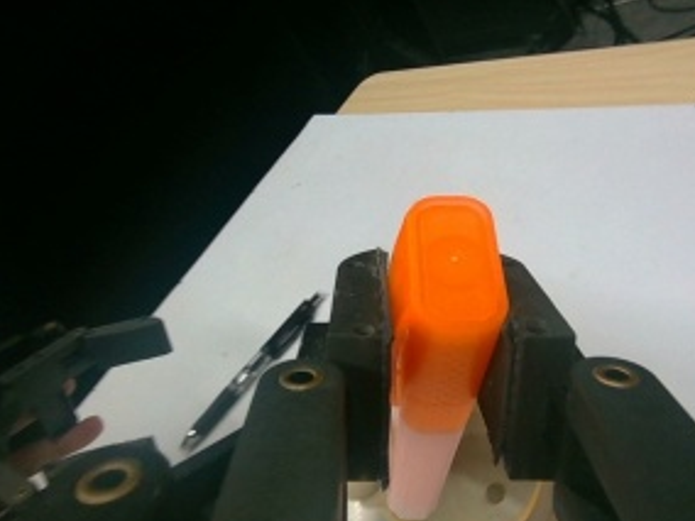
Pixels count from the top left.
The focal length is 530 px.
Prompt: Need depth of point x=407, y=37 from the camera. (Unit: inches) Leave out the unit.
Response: 58.0

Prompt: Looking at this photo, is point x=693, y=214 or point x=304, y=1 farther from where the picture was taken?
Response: point x=304, y=1

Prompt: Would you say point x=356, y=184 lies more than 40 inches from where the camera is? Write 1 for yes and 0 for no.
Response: 0

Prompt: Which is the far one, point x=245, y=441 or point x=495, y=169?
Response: point x=495, y=169

